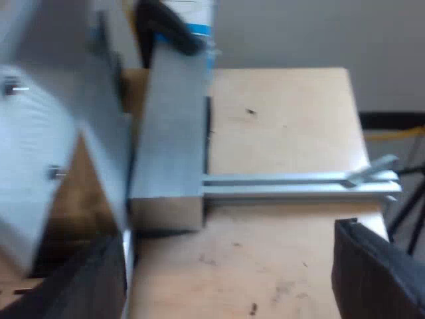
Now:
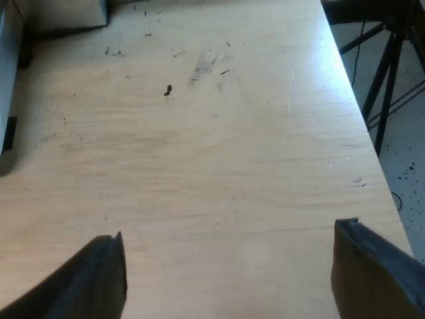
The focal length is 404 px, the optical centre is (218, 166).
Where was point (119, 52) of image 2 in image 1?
[211, 260]
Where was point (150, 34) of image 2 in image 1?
[238, 244]
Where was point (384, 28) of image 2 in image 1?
[420, 170]
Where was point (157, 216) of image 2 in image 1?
out of view
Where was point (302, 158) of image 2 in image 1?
out of view
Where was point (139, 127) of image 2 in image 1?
out of view
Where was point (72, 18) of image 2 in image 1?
[175, 225]
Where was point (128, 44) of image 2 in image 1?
[219, 252]
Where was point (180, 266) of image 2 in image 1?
out of view
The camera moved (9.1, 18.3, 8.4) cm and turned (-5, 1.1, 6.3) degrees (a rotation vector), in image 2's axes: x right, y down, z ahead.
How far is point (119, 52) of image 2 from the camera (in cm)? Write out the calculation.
Same point in image 1: (211, 260)
Lens distortion: small
Without the rotation = (211, 260) rotated by (5, -1.1, -6.3) degrees = (212, 224)
Shift in y = 224 - 52 = 172 px
Pixels from centre = 224 - 166 = 58 px
Depth = (focal length · move down - pixels from centre · move ahead) / shift = (404 · 18.3 - 58 · 8.4) / 172 = (7393.2 - 487.2) / 172 = 6906 / 172 = 40.2 cm
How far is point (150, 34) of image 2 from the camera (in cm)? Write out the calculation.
Same point in image 1: (238, 244)
Lens distortion: small
Without the rotation = (238, 244) rotated by (5, -1.1, -6.3) degrees = (236, 206)
Shift in y = 206 - 34 = 172 px
Pixels from centre = 206 - 166 = 40 px
Depth = (focal length · move down - pixels from centre · move ahead) / shift = (404 · 18.3 - 40 · 8.4) / 172 = (7393.2 - 336) / 172 = 7057.2 / 172 = 41.0 cm
